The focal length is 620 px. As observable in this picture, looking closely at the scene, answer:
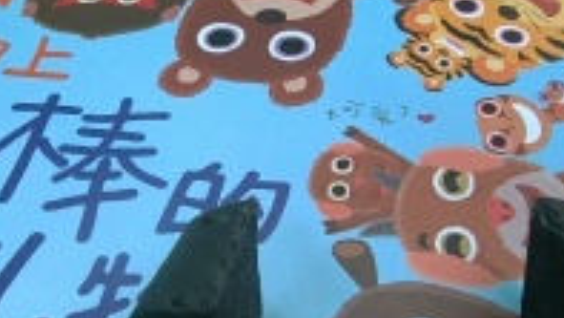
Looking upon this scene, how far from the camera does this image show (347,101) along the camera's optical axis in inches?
5.58

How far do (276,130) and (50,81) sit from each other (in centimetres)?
5.7

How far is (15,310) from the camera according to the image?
116mm

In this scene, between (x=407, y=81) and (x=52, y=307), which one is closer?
(x=52, y=307)

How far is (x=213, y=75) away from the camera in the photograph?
0.152 metres

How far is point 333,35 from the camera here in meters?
0.157

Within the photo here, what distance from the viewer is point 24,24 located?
0.171 m

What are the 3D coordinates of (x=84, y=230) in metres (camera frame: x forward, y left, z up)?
(0.126, 0.039, -0.014)

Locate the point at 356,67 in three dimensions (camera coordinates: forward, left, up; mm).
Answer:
(148, -18, 21)

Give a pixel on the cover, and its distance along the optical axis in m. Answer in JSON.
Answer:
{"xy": [310, 84], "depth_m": 0.147}

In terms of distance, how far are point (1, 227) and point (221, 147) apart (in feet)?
0.153

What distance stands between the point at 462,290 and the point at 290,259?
0.032 meters

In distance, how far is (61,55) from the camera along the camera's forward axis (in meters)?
0.161

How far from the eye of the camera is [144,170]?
13.5 cm

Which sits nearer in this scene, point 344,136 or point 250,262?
point 250,262

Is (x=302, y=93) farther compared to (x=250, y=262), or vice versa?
(x=302, y=93)

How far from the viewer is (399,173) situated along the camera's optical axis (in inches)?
5.01

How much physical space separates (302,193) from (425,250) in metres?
0.028
